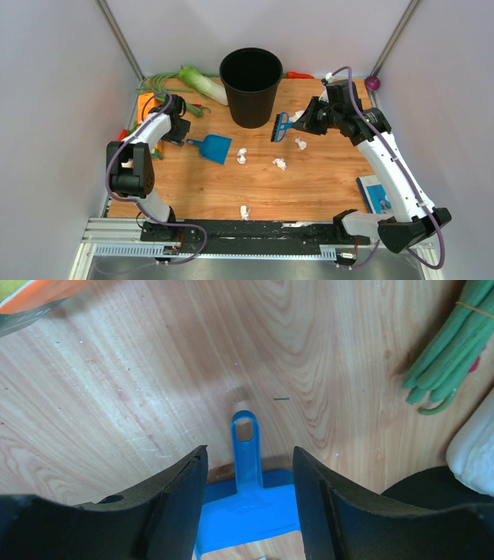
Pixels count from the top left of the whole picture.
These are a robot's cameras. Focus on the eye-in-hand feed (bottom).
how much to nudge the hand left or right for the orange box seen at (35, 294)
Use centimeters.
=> left by 7
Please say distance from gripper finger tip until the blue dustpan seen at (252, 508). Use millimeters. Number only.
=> 106
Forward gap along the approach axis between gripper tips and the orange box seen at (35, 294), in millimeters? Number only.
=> 6
